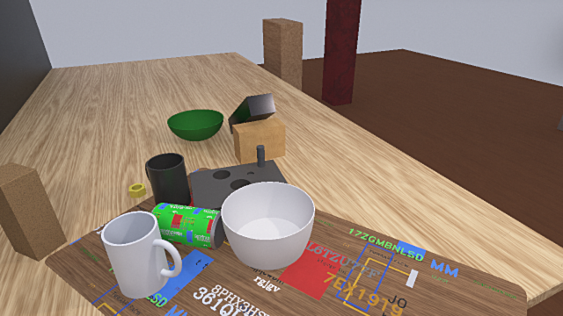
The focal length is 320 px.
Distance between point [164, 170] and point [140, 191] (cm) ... 13.6
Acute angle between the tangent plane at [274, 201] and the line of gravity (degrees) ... 11
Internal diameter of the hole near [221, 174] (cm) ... 4.0
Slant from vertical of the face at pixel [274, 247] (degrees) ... 5
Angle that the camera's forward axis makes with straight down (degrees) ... 61
